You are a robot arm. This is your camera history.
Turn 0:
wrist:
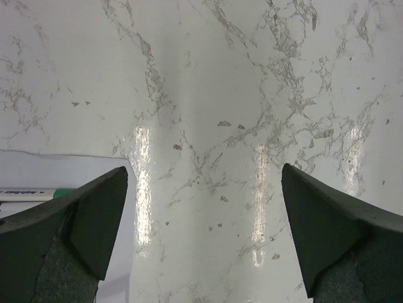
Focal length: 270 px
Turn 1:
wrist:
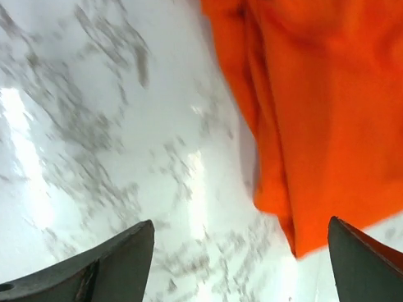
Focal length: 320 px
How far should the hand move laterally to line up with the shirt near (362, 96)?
right 72 mm

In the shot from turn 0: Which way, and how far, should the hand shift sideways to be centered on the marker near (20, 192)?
left 208 mm

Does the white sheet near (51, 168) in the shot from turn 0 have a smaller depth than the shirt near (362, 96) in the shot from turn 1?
no

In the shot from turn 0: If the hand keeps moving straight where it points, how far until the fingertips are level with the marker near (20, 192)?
64 mm

